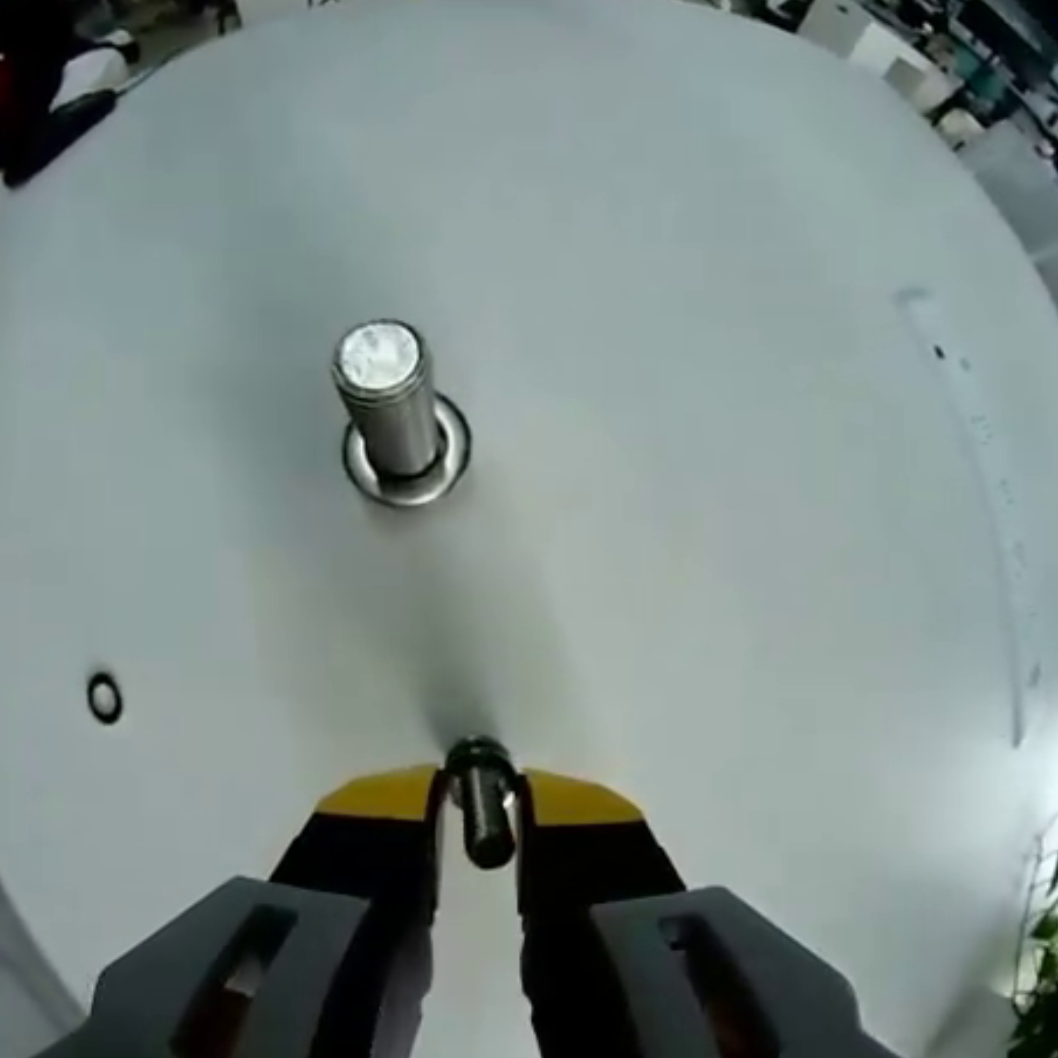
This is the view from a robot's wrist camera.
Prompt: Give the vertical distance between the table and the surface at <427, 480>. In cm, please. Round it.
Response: 2 cm.

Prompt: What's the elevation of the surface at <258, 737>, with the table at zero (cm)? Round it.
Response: 0 cm.

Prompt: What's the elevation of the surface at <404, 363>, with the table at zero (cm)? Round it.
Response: 7 cm.

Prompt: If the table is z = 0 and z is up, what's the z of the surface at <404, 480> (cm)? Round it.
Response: 2 cm.

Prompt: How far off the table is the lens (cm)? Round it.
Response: 15 cm.

